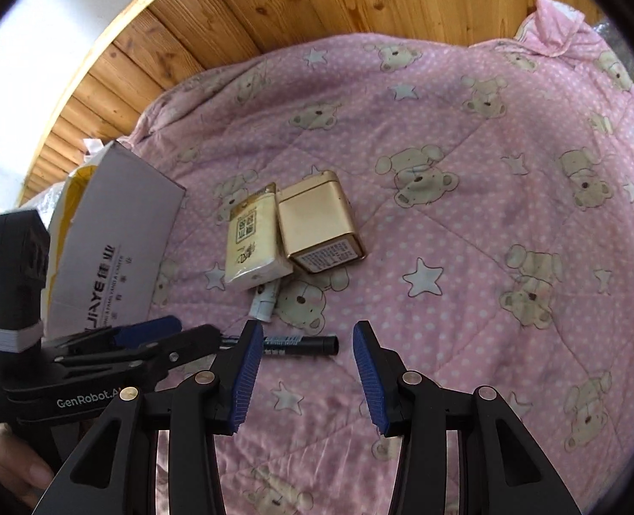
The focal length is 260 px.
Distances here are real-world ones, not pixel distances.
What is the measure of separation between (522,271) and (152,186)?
0.357m

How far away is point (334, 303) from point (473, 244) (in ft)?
0.356

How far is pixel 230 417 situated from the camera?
64mm

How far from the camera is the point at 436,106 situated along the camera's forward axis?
0.200 m

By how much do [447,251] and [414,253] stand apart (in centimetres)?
2.5

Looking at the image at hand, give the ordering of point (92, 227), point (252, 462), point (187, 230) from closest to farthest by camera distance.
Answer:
1. point (252, 462)
2. point (92, 227)
3. point (187, 230)

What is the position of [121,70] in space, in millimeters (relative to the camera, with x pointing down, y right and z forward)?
(-307, -311, 252)

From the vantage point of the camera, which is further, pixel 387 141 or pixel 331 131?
pixel 331 131

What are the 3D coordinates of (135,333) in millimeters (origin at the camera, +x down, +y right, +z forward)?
(59, -140, 162)

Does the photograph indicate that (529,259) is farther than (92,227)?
No

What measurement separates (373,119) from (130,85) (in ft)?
1.346

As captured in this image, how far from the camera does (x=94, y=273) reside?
0.627ft

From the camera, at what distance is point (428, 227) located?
177 millimetres

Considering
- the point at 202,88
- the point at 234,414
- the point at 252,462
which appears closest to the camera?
the point at 234,414

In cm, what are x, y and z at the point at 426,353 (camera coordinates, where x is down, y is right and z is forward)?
(6.2, 7.2, 15.1)

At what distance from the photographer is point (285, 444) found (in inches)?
6.37

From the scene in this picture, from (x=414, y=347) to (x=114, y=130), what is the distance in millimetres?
637

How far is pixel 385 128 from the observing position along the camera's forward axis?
0.215 m

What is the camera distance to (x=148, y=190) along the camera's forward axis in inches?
9.63

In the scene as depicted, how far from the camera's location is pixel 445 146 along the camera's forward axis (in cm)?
18.9

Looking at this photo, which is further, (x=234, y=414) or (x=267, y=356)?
(x=267, y=356)

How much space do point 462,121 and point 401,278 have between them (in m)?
0.156

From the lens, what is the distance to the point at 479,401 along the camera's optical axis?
0.061 metres
